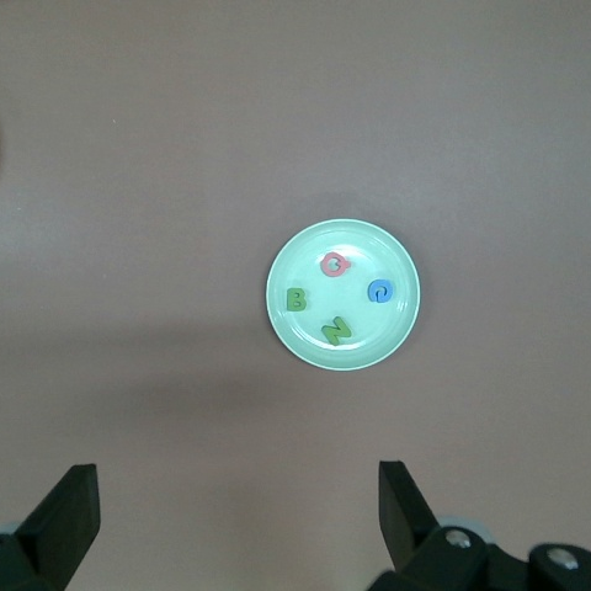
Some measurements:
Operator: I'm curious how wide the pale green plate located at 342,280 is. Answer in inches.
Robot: About 8 in
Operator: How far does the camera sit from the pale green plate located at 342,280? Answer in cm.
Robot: About 64 cm
